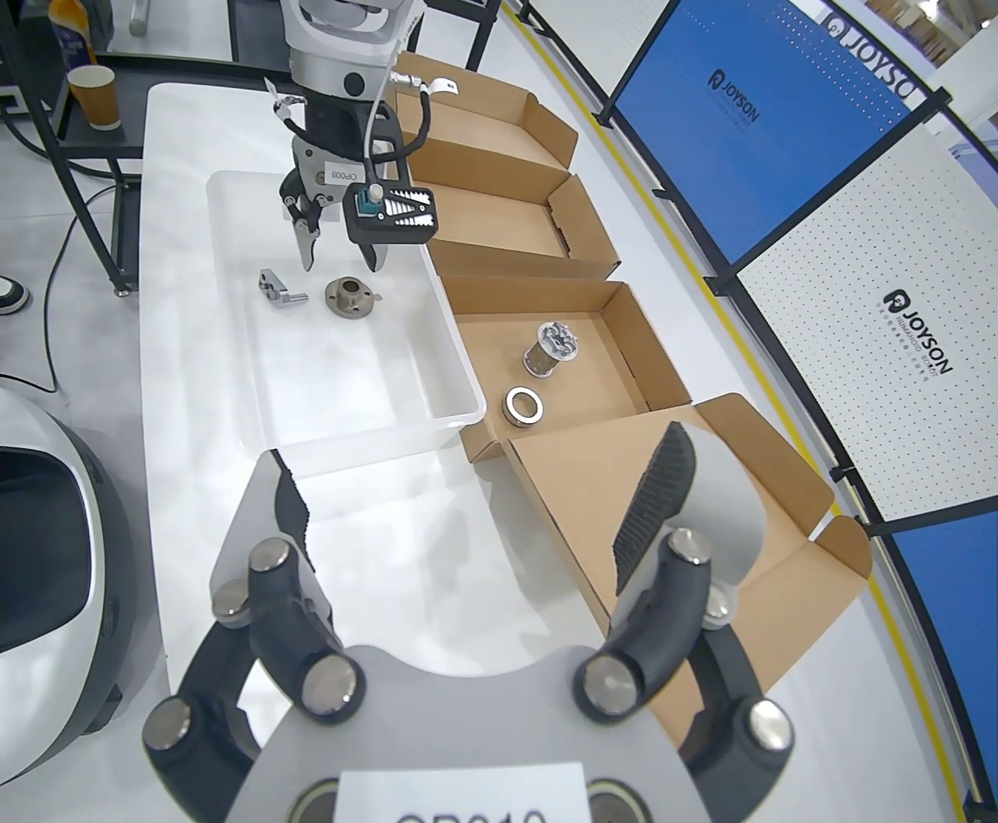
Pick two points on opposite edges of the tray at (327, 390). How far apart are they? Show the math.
Physical size ≈ 22.5 cm
Edge pixels: (226, 327), (447, 300)
Size in the image = √((447 − 226)² + (327 − 300)²) = 223 px
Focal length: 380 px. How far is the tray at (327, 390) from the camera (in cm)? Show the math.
Distance = focal length × physical size / size in the image = 380 × 22.5 / 223 = 38.3 cm
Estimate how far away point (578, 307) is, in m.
0.603
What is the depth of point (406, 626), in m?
0.315
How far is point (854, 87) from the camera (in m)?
1.455
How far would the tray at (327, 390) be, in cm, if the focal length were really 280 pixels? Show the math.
Distance = focal length × physical size / size in the image = 280 × 22.5 / 223 = 28.3 cm
